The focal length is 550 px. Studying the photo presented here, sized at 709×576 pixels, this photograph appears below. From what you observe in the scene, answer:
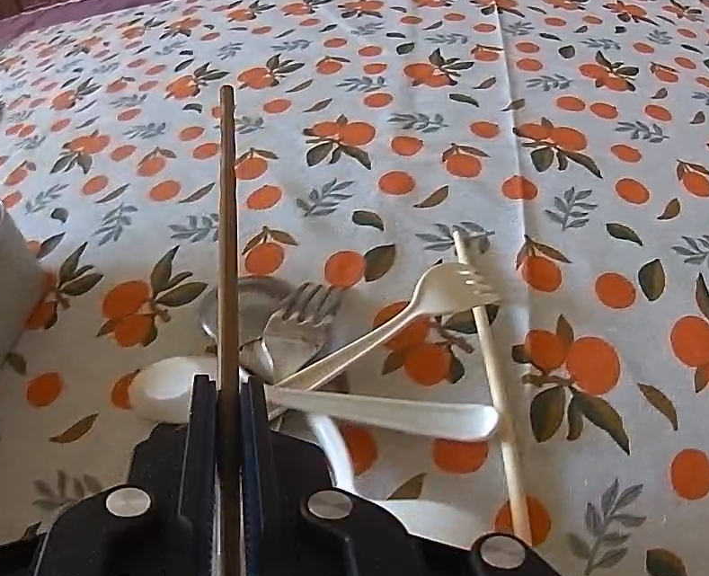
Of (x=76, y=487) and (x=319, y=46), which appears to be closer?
(x=76, y=487)

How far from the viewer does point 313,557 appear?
0.076 m

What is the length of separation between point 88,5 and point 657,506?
1.449 metres

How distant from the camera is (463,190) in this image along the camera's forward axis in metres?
0.297

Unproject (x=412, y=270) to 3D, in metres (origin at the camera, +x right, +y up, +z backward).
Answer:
(0.028, 0.008, -0.262)

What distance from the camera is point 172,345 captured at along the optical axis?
0.803 ft

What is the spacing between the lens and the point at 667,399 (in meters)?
0.199

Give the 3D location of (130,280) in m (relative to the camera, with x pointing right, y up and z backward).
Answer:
(-0.118, 0.003, -0.278)

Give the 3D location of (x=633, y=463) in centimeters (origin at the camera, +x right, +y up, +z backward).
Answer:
(10.9, -6.6, -18.5)

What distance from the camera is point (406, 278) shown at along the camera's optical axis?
0.260 metres

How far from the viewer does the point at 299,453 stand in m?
0.099

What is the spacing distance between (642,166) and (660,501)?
201mm

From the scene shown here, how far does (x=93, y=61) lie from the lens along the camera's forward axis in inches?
20.79

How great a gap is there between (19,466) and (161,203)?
0.595ft

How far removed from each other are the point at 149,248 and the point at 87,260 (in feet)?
0.131

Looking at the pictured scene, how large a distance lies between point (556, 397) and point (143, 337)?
0.616 ft

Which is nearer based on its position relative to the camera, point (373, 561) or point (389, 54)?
point (373, 561)

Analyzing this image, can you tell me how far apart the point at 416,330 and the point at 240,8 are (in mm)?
486

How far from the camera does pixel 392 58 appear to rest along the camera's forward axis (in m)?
0.418

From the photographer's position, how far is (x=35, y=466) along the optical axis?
7.98 inches

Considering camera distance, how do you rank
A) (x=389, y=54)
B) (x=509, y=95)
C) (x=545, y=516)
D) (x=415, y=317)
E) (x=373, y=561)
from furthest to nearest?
(x=389, y=54), (x=509, y=95), (x=415, y=317), (x=545, y=516), (x=373, y=561)

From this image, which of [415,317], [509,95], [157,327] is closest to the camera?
[415,317]

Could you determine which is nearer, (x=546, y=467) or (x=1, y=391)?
(x=546, y=467)
